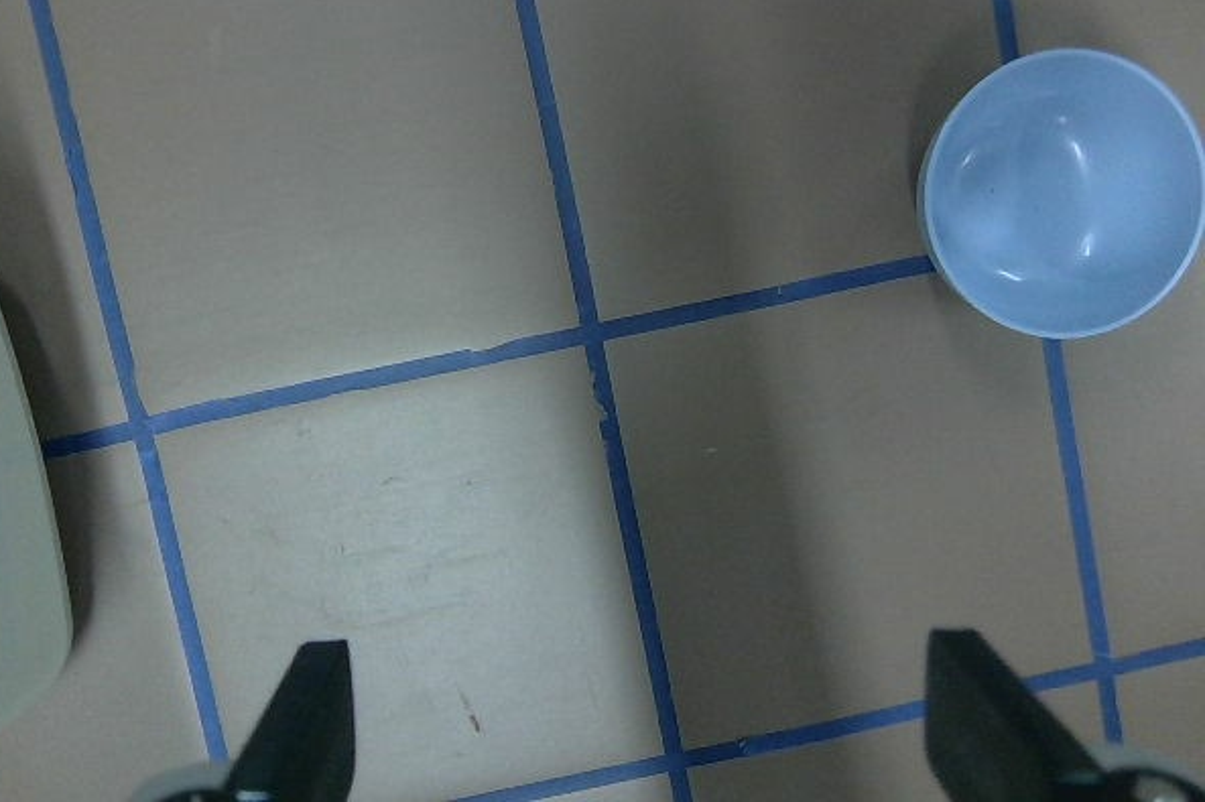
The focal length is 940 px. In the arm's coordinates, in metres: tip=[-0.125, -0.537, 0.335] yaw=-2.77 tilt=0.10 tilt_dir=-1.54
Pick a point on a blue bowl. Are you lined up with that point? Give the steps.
Blue bowl: pixel (1063, 173)
Spot straight below the gripper: (568, 414)
Offset right in the picture ≈ 0.257 m
Offset up in the picture ≈ 0.120 m
Picture right, in the arm's axes = (cos(yaw), sin(yaw)) = (cos(-2.77), sin(-2.77)) = (-0.932, -0.363)
Picture up, in the arm's axes = (-sin(yaw), cos(yaw)) = (0.363, -0.932)
Move = offset right × picture right + offset up × picture up = 0.257 × (-0.932, -0.363) + 0.120 × (0.363, -0.932) = (-0.196, -0.205) m
Target = tip + move = (-0.125, -0.537) + (-0.196, -0.205) = (-0.321, -0.742) m
Distance to move = √((-0.196)² + (-0.205)²) = 0.284 m
Lined up (within 0.02 m)? 0.284 ≥ 0.02, so no
